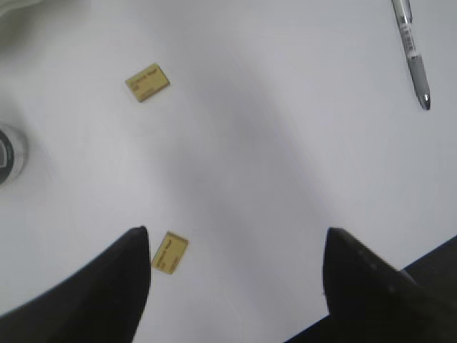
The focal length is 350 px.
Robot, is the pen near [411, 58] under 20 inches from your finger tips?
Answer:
Yes
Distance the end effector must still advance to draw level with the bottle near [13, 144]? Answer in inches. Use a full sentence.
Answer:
Ignoring sideways offset, the bottle near [13, 144] is ahead of the fingertips along the gripper's axis by 6.6 inches.
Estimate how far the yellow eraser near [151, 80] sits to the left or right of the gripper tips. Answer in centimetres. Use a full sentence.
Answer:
Laterally, the yellow eraser near [151, 80] lies away from the gripper tips by 7.1 centimetres left.
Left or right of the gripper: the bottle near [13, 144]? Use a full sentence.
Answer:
In the photo, the bottle near [13, 144] is found to the left of the gripper.
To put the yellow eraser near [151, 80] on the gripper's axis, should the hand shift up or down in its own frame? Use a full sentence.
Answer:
For pointing at the yellow eraser near [151, 80], the required vertical shift in the gripper frame is up.
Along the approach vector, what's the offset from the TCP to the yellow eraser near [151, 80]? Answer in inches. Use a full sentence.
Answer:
For the fingertips to be even with the yellow eraser near [151, 80], the arm must advance 8.1 inches.
